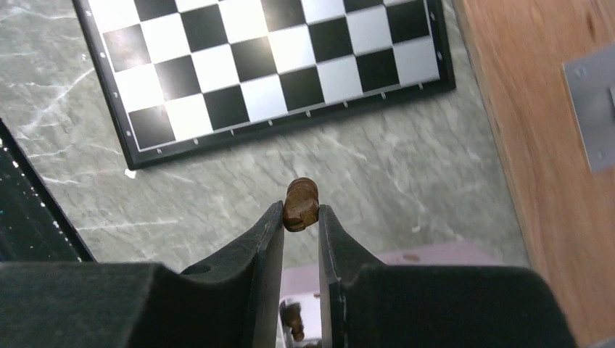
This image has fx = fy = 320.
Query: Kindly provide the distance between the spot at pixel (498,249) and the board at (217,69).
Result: approx. 0.302 meters
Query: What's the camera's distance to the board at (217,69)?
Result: approx. 0.250 meters
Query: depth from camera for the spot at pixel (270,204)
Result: approx. 0.285 meters
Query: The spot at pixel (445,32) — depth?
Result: approx. 0.251 meters
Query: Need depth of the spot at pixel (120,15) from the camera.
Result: approx. 0.241 meters
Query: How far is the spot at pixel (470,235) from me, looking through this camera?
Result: approx. 0.296 meters
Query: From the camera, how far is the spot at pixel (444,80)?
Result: approx. 0.257 meters
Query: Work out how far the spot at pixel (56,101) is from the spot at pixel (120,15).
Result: approx. 0.096 meters
